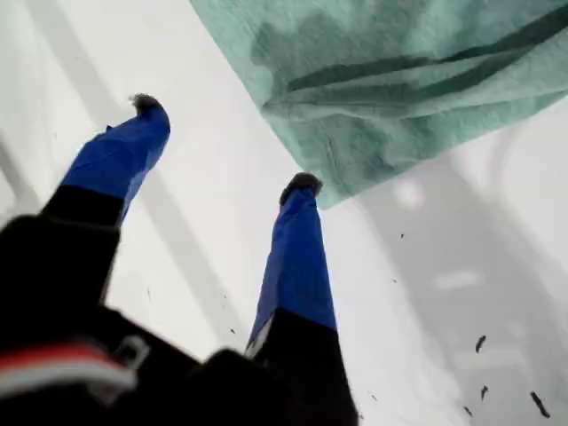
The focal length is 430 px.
**Checking: how far is the spot at (537, 329) from my camera right now, in centimetres? Answer in JSON.**
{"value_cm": 20.9}

**Less than 9 centimeters between the lens and the spot at (281, 32)? Answer in JSON.**
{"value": false}

**Would the spot at (418, 163) be more than 33 centimeters from the camera in this shot? Answer in JSON.**
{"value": false}

**Report the depth value at the spot at (342, 293). I need it in centimetres. Answer in JSON.**
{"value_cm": 26.2}

**The spot at (43, 173) and the spot at (524, 74): which of them is farther from the lens? Answer in JSON.**
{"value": "spot at (43, 173)"}

